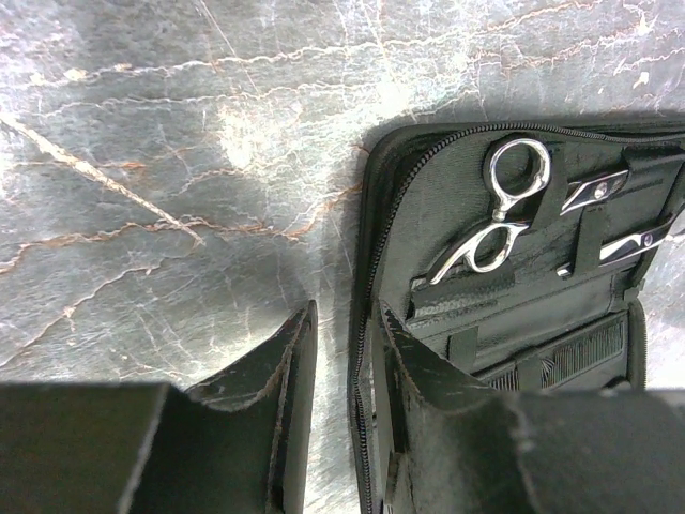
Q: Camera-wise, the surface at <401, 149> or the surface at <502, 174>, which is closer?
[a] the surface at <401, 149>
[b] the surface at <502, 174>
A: a
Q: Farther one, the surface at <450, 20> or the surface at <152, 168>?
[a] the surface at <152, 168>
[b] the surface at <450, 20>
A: b
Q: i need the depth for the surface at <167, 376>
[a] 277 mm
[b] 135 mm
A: b
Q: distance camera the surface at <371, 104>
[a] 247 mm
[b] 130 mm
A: b
